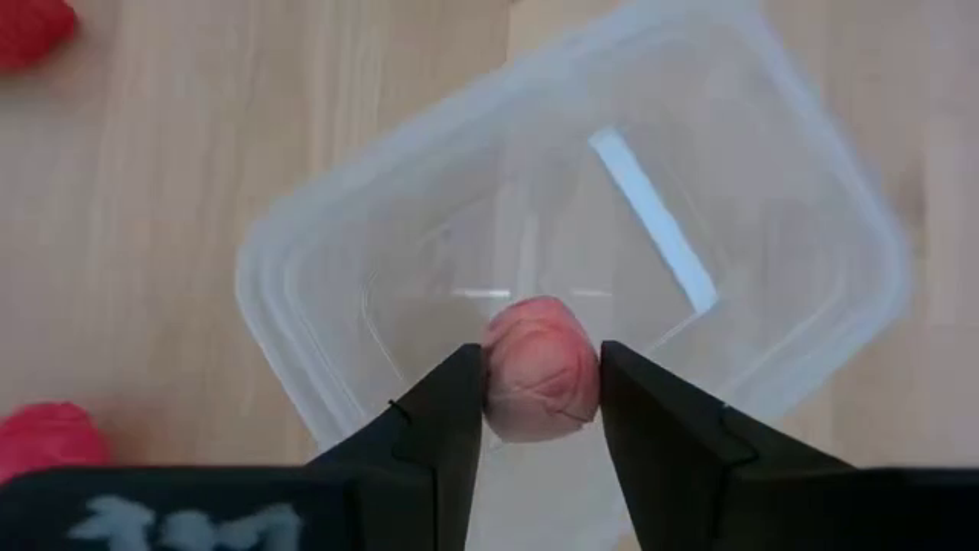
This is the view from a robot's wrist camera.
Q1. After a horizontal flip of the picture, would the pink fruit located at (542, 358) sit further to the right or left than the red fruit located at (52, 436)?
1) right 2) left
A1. 2

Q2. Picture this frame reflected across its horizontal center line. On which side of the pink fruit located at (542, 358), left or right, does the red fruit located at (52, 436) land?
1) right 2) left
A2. 2

